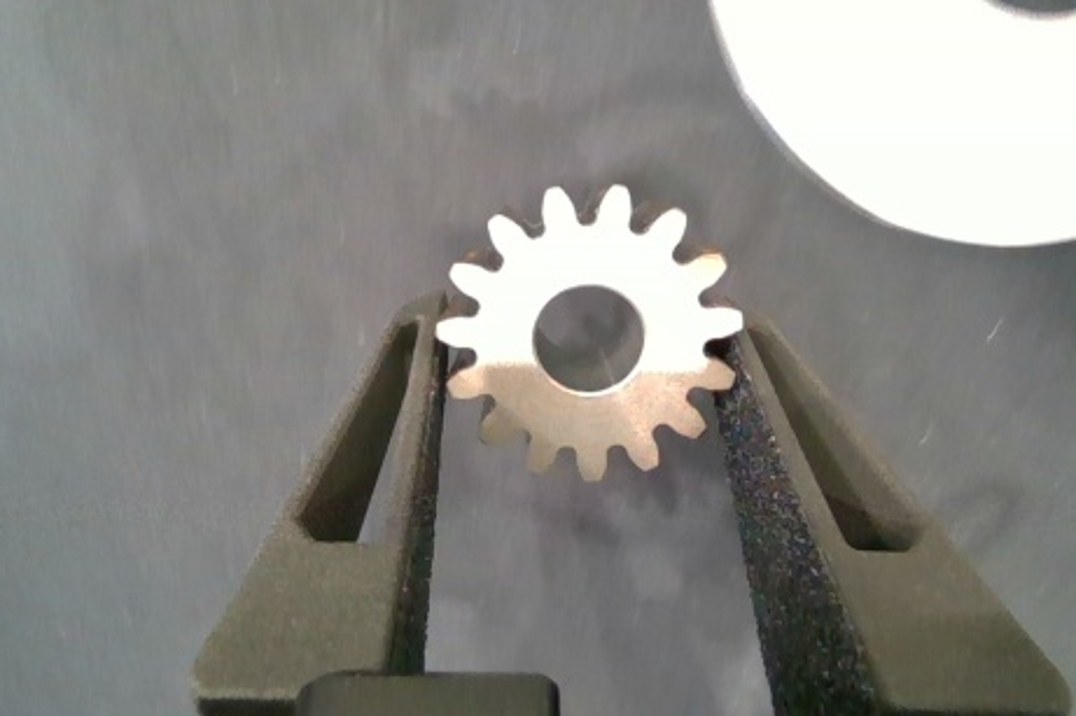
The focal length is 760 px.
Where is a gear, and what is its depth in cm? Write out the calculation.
Position in the image: (594, 253)
Edge pixels: (559, 190), (614, 443)
Apparent size = sqrt((614 - 559)^2 + (443 - 190)^2) = 259 px
Physical size: about 3.7 cm
Distance from the camera = focal length * physical size / apparent size = 760 * 3.7 / 259 = 10.9 cm
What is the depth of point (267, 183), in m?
0.175
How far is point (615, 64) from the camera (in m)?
0.170
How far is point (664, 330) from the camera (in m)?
0.104
